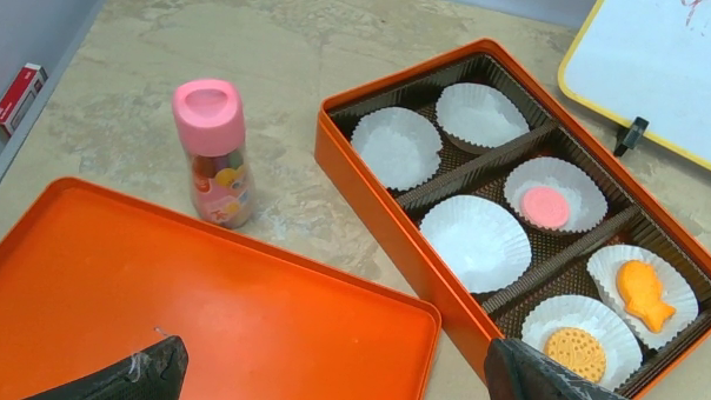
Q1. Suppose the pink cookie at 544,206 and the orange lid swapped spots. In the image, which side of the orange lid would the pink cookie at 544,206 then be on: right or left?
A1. Left

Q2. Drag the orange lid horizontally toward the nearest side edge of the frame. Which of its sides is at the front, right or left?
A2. Left

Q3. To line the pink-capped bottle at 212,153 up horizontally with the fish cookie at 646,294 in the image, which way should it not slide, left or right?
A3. Left

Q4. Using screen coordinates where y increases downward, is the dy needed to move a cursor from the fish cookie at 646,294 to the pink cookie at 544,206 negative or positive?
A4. Negative

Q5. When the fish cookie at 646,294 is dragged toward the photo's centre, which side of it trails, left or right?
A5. Right

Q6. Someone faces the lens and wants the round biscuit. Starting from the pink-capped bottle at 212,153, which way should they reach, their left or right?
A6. Left

